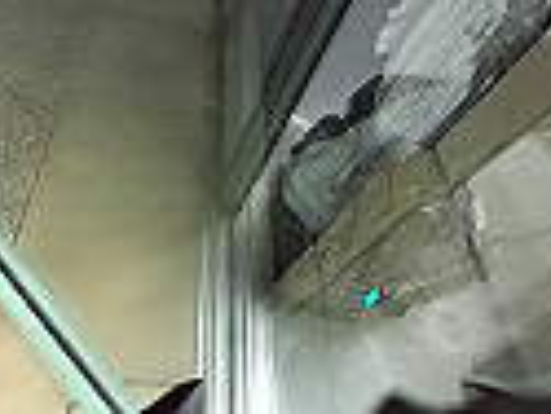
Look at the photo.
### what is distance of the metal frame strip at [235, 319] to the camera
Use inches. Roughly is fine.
46 inches

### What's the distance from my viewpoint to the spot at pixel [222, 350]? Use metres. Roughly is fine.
1.15 metres

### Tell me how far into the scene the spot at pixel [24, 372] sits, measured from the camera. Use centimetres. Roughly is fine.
106 centimetres

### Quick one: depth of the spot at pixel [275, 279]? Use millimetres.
1278 millimetres

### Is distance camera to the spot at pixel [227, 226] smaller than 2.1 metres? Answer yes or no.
Yes

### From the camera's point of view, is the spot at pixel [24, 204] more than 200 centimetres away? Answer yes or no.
No

